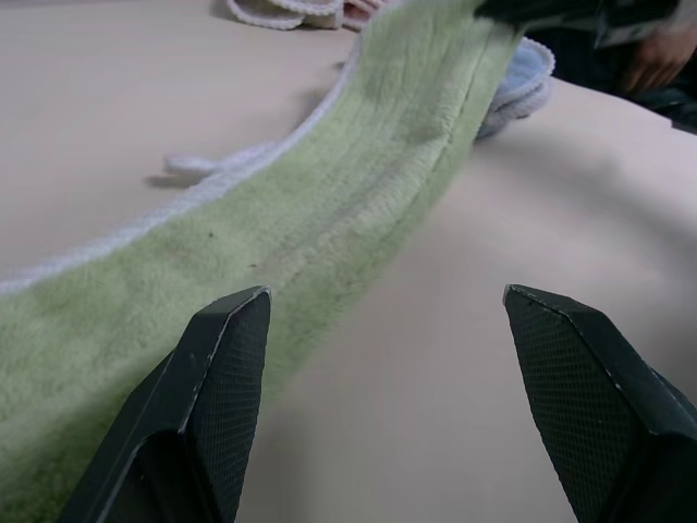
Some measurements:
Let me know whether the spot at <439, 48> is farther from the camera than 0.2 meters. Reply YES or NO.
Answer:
YES
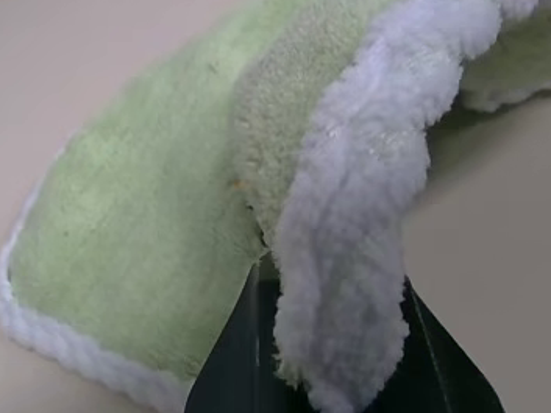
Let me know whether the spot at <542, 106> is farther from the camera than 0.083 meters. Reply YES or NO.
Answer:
YES
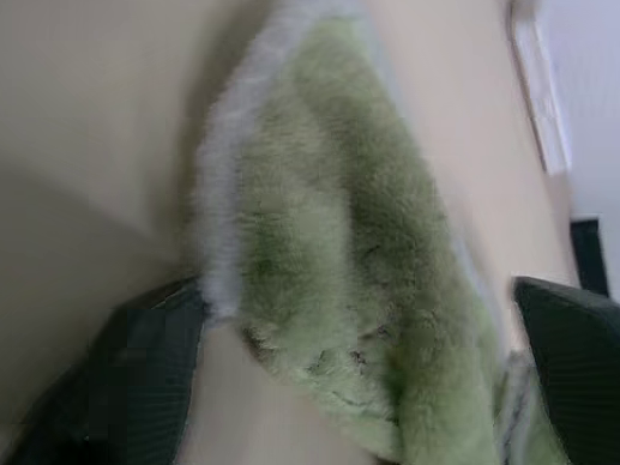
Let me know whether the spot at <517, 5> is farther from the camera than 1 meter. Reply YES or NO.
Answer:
NO
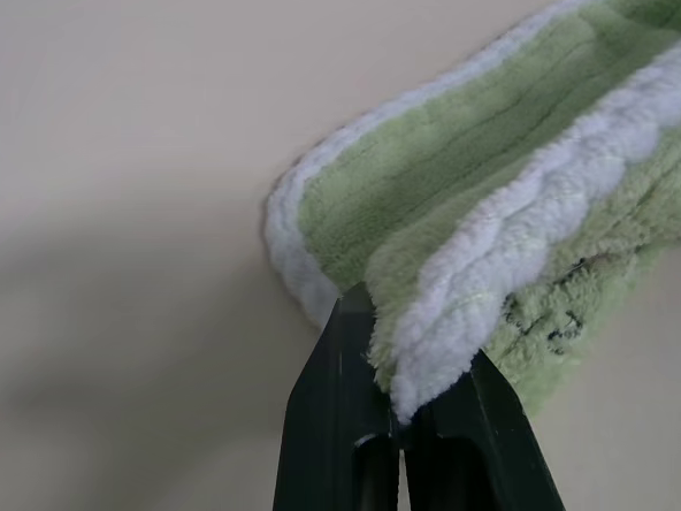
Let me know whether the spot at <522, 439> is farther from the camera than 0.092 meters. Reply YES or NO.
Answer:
NO
